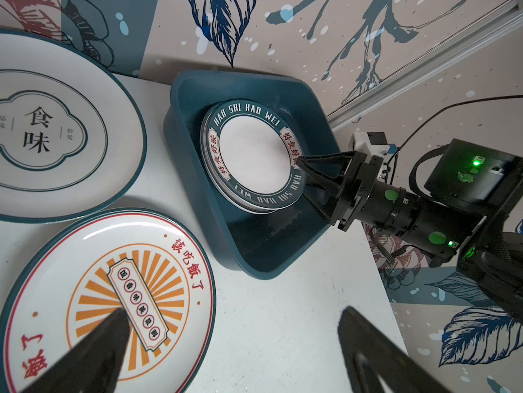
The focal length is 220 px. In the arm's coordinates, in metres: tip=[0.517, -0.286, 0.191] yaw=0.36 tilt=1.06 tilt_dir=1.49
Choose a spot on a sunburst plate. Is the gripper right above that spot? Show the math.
Sunburst plate: at (110, 299)
Spot straight below the gripper: (126, 312)
Offset right in the picture ≈ -0.017 m
Offset up in the picture ≈ 0.011 m
Picture right, in the arm's axes = (cos(yaw), sin(yaw)) = (cos(0.36), sin(0.36)) = (0.936, 0.352)
Picture up, in the arm's axes = (-sin(yaw), cos(yaw)) = (-0.352, 0.936)
Move = offset right · picture right + offset up · picture up = -0.017 · (0.936, 0.352) + 0.011 · (-0.352, 0.936) = (-0.020, 0.004) m
Goal = tip + move = (0.517, -0.286) + (-0.020, 0.004) = (0.497, -0.282) m
Length of the move = √((-0.020)² + 0.004²) = 0.02040 m
Lined up (within 0.02 m)? 0.02040 ≥ 0.02, so no
